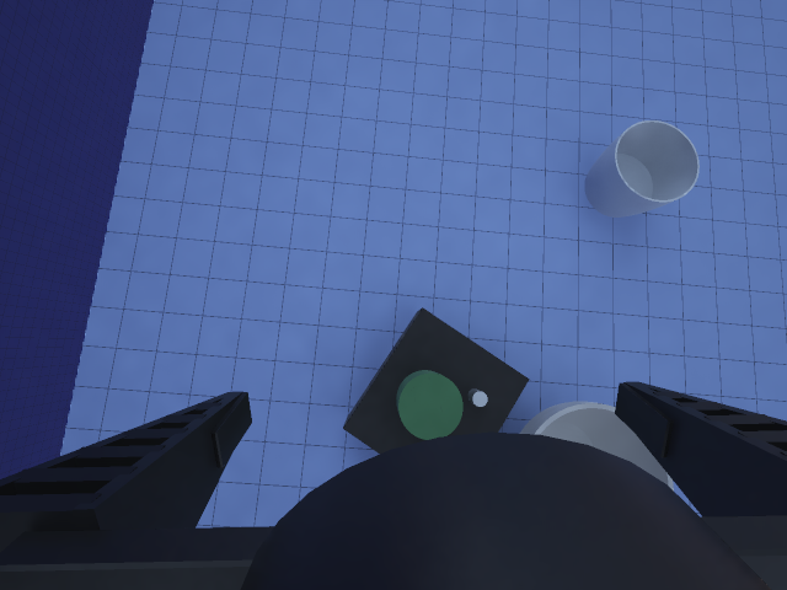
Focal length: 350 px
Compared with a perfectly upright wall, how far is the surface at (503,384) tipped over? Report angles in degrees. 90
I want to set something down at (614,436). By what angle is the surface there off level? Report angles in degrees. 63
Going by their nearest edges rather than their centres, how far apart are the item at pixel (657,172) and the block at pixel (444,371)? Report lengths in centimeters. 13.7
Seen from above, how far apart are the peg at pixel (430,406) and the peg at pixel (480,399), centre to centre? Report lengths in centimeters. 3.0
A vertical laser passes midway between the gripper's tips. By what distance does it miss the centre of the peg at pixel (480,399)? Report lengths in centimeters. 4.6
